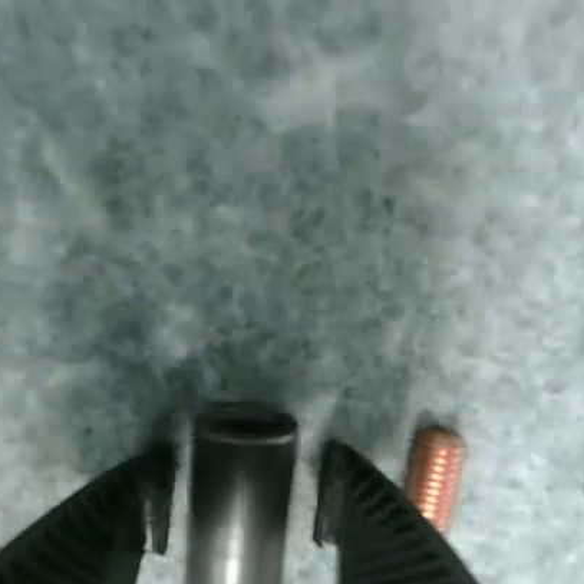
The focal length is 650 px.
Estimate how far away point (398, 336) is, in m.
0.137
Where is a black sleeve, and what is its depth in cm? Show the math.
Location: (241, 533)
Endpoints: (189, 511), (287, 515)
Apparent size = √((287 − 189)² + (515 − 511)²) = 98 px
Physical size ≈ 2.0 cm
Distance = focal length × physical size / apparent size = 650 × 2.0 / 98 = 13.3 cm
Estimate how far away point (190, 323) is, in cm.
13.4
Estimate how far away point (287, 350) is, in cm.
13.7
